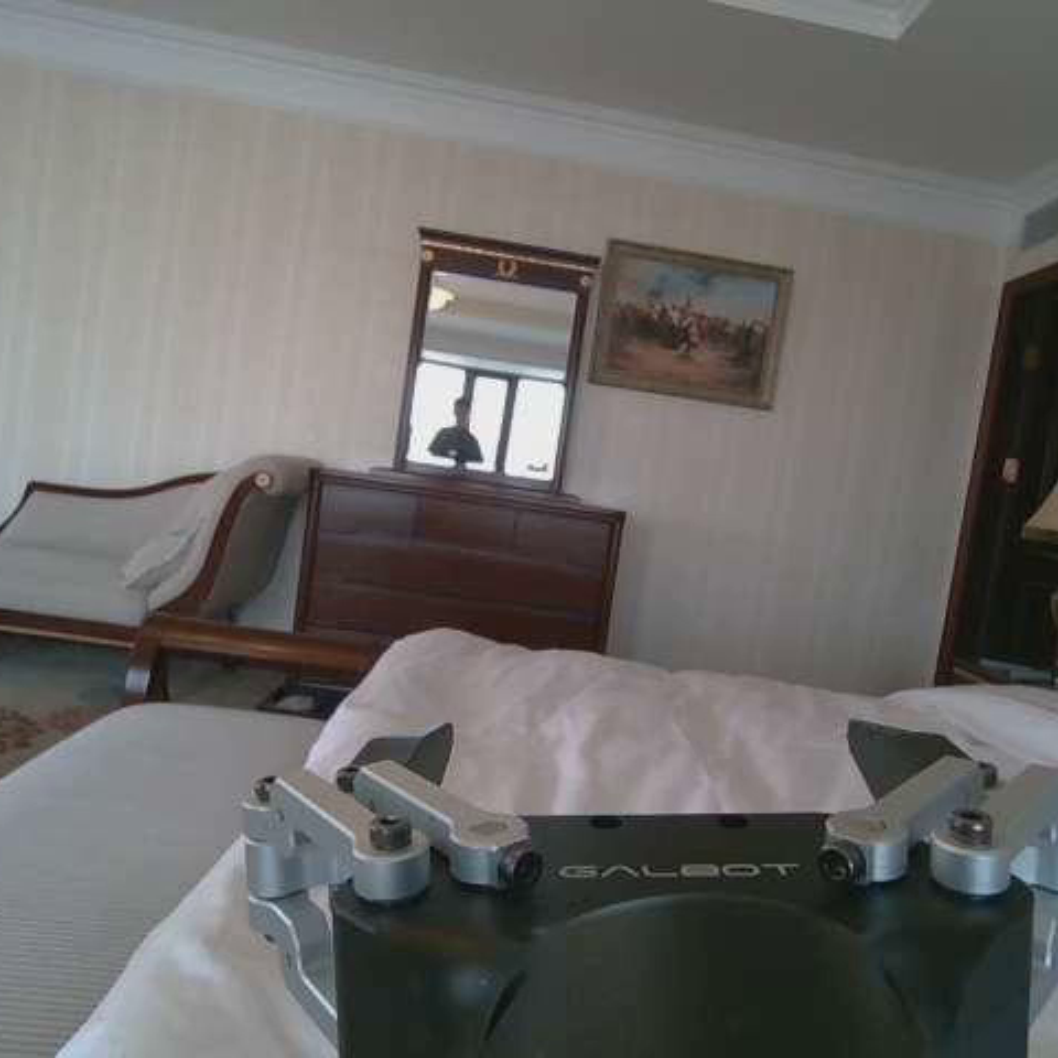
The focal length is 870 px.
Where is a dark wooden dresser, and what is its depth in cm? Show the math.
Location: (408, 552)
Edges: (305, 551), (612, 585)
Apparent size = sqrt((612 - 305)^2 + (585 - 551)^2) = 309 px
Actual size: about 113.0 cm
Depth = focal length * actual size / apparent size = 870 * 113.0 / 309 = 318.2 cm
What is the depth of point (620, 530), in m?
3.281
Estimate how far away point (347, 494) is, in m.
3.166
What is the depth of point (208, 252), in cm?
351.0
